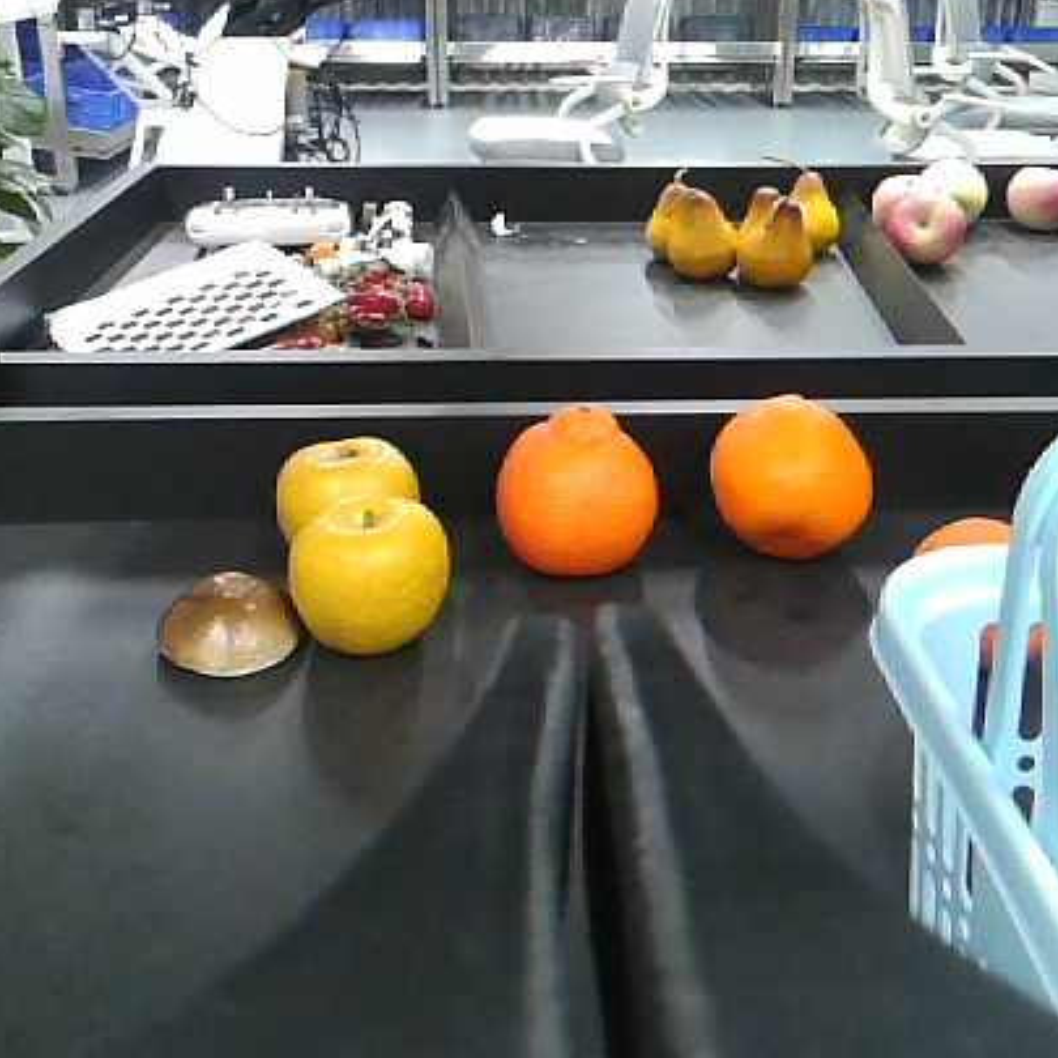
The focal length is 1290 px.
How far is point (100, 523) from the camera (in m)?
0.790
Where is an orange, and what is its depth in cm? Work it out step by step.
Position in the image: (787, 463)
Endpoints: (753, 404), (826, 549)
Size in the image = sqrt((826 - 753)**2 + (549 - 404)**2) = 162 px
Actual size ~ 9.2 cm
Distance from the camera = focal length * actual size / size in the image = 1290 * 9.2 / 162 = 73.3 cm
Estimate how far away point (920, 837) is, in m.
0.424
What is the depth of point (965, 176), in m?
1.503
